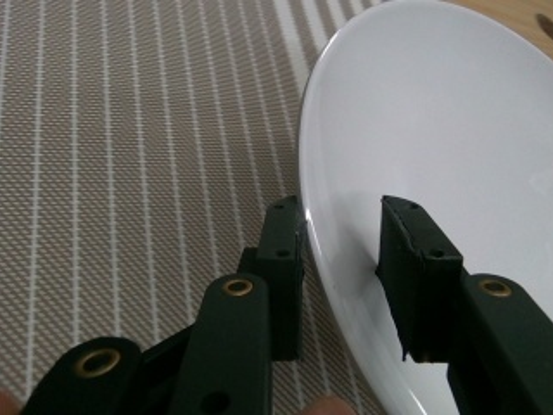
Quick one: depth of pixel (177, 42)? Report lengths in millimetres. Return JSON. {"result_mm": 208}
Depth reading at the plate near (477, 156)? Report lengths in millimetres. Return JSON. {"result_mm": 165}
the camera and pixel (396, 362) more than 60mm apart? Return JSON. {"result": true}
